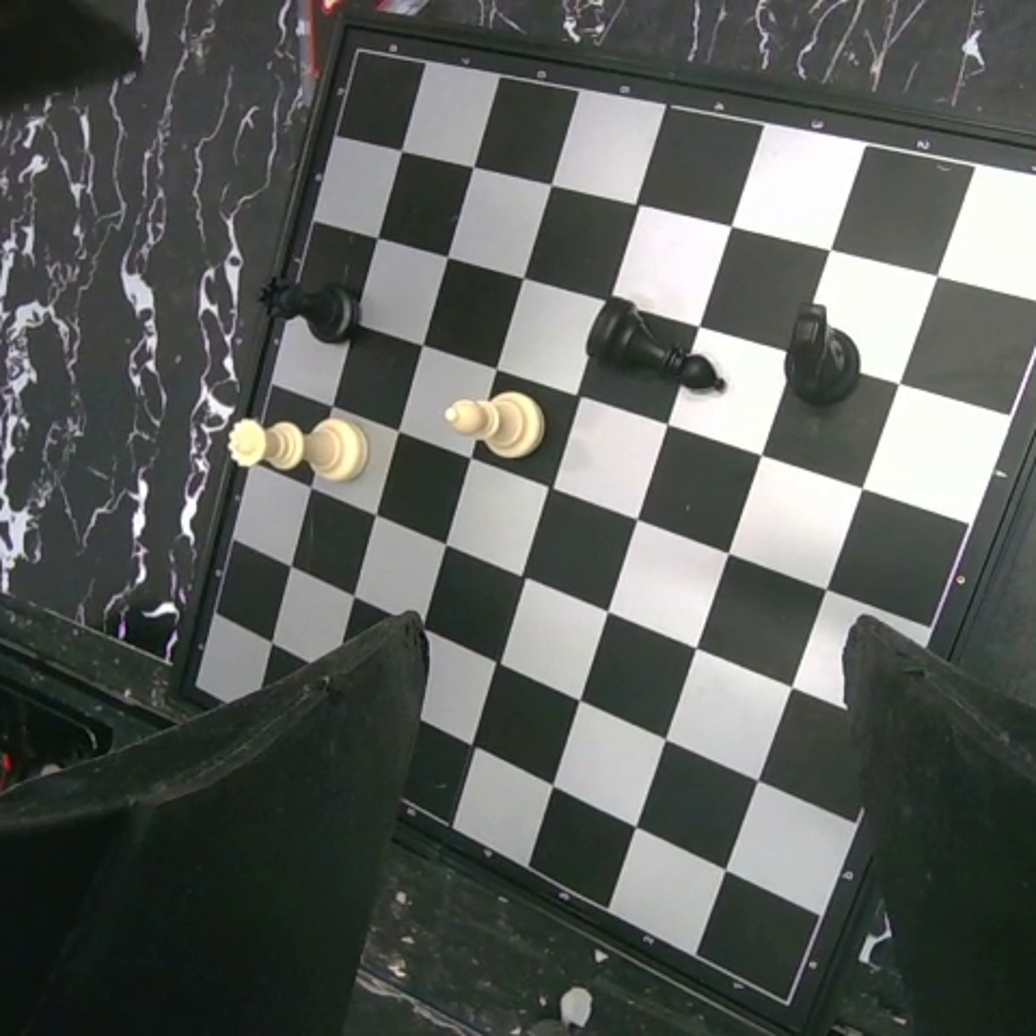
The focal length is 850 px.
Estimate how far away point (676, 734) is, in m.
0.304
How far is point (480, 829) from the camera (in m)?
0.335
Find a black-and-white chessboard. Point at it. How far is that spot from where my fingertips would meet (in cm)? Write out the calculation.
Where the fingertips would meet: pixel (629, 639), depth ≈ 14.9 cm
Black-and-white chessboard: pixel (659, 540), depth ≈ 30.3 cm
Forward = object depth − fingertip depth = 30.3 − 14.9 = 15.4 cm
Right of the fingertips ≈ 0.9 cm
Down from the fingertips ≈ -1.5 cm
Straight-line distance = √(forward² + right² + down²) = √(15.4² + 0.9² + (-1.5)²) = 15.5 cm
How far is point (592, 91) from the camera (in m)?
0.308
